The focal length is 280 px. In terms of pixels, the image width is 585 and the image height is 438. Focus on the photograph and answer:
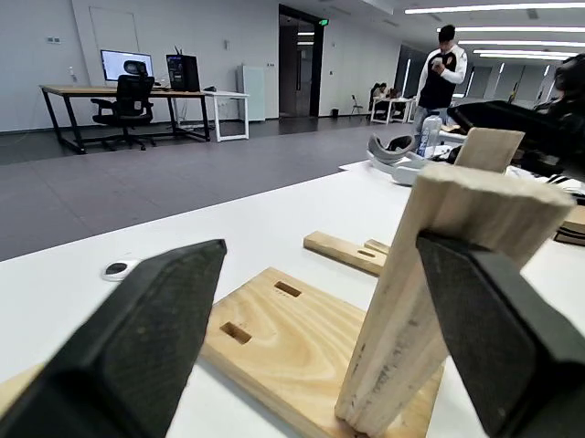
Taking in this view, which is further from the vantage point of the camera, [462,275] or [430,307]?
[430,307]

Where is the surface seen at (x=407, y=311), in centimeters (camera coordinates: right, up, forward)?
(4.6, -3.4, 12.0)

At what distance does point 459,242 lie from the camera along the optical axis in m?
0.081

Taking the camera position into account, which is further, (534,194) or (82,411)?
(534,194)

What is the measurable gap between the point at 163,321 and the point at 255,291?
220 mm

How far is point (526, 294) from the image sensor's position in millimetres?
58

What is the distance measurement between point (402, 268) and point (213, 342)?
0.176m

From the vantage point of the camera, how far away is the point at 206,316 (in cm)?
8.6

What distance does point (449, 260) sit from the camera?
0.252 feet

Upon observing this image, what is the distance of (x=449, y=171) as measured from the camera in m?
0.087

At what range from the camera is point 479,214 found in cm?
8.2

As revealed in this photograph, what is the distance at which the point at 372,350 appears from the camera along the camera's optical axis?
158 mm

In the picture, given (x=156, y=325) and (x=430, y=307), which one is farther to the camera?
(x=430, y=307)

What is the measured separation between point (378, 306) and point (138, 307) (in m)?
0.109

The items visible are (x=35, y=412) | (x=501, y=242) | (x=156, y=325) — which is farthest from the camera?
(x=501, y=242)

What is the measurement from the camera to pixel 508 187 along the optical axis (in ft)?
0.258

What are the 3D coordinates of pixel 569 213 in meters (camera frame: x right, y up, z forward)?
(0.072, 0.005, 0.074)

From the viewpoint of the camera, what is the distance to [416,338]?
0.133 meters

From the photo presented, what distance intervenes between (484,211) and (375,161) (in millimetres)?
855

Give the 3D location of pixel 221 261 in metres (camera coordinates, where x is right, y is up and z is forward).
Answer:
(-0.029, -0.010, 0.100)

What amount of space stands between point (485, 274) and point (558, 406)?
0.027 metres

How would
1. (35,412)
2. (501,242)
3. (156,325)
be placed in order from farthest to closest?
(501,242)
(156,325)
(35,412)

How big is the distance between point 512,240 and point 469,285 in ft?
0.095
